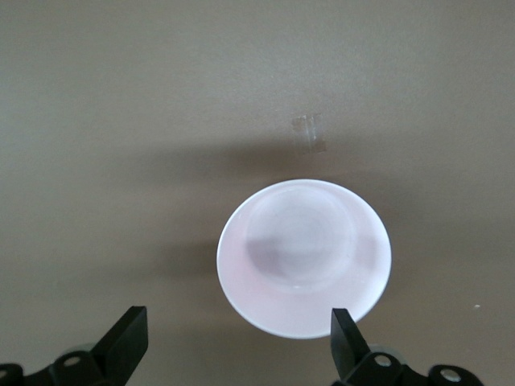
Prompt: Please report the distance between the fingertips and the pink bowl at (304, 256).
Response: 11.0 cm

